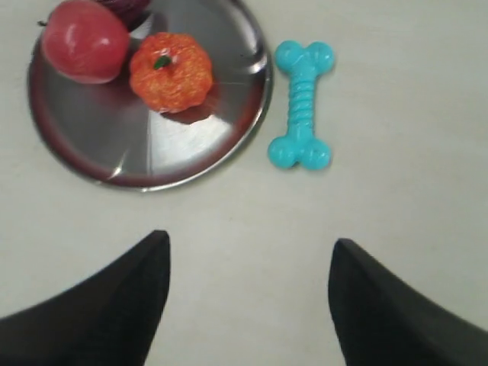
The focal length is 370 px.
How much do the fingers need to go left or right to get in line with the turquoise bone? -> right by 0.059m
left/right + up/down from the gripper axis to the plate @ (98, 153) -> left by 0.151m, down by 0.052m
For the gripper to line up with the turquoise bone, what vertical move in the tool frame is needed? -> up by 0.003m
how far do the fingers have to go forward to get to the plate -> about 0.280m
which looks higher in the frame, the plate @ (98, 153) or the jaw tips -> the plate @ (98, 153)
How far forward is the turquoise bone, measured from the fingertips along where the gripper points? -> about 0.269m
